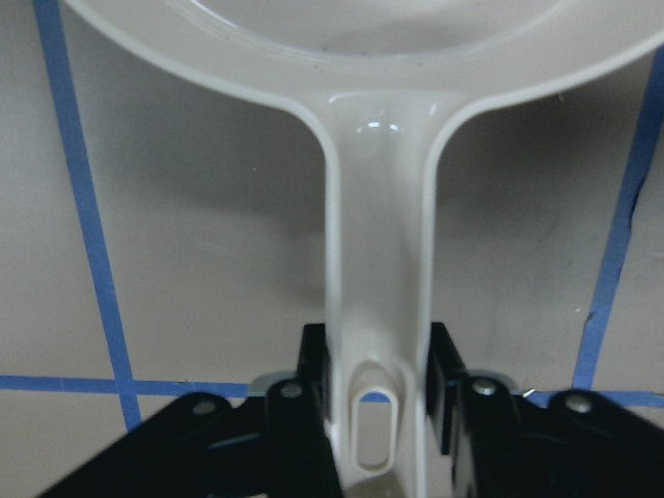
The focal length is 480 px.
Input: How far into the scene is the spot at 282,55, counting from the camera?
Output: 17.2cm.
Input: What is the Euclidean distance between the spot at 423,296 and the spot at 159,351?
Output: 15.1cm.
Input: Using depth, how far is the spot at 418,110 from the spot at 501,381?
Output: 8.7cm.
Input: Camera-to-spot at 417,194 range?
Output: 15.5cm.
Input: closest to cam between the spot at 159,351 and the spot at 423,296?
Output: The spot at 423,296.
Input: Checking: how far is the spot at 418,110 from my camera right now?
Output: 15.3cm.
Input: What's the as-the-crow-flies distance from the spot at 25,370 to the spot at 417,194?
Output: 22.5cm.
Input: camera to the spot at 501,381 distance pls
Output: 11.0cm.
